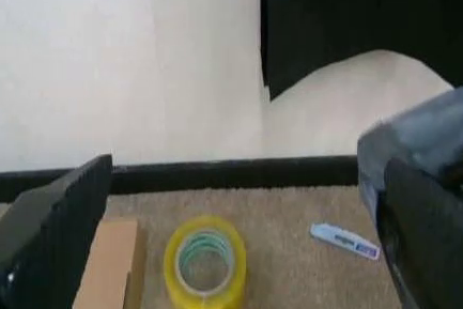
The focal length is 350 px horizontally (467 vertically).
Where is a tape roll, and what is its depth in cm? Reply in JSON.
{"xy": [212, 234], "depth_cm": 53.1}
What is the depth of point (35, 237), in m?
0.08
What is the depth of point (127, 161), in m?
0.59
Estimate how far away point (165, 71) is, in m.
0.48
